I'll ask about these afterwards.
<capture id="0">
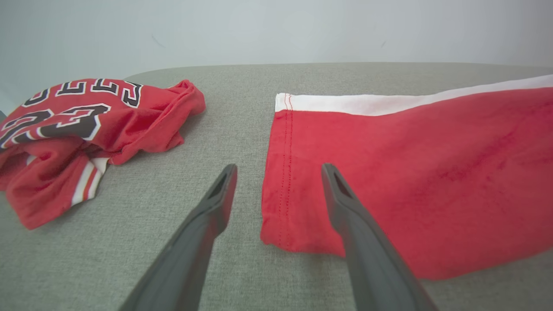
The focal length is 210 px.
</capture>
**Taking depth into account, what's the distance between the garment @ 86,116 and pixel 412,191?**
about 28 centimetres

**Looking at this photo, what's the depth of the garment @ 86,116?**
about 18 centimetres

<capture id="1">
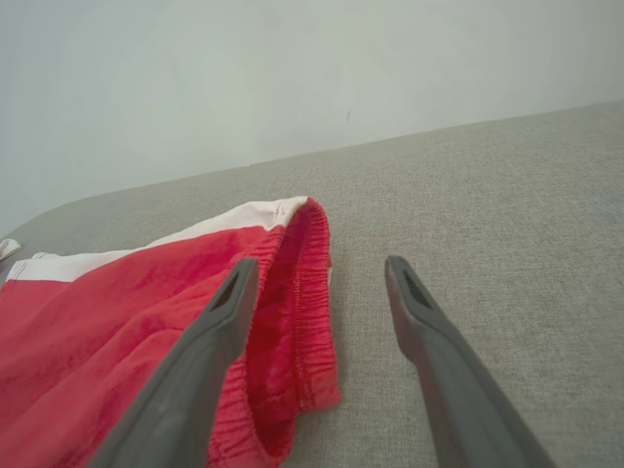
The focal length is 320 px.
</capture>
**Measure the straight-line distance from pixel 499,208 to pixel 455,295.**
about 8 centimetres

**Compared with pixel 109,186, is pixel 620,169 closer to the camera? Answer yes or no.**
yes

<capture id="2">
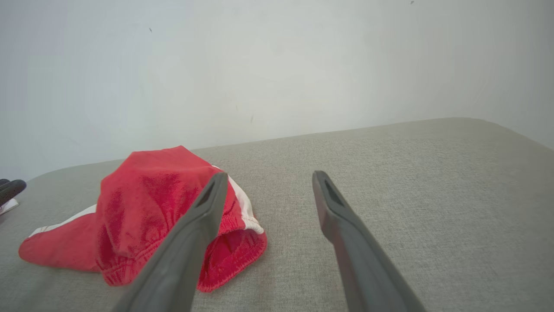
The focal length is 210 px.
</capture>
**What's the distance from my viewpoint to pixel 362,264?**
about 6 centimetres

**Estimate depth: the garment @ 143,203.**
about 16 centimetres

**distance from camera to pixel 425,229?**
about 19 centimetres

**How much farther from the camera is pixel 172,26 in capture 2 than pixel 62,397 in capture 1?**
31 centimetres

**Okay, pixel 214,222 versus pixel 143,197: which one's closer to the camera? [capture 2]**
pixel 214,222

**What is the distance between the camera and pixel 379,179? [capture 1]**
about 28 centimetres

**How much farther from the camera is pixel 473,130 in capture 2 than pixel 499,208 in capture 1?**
14 centimetres

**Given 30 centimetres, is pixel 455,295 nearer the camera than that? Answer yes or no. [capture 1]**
yes

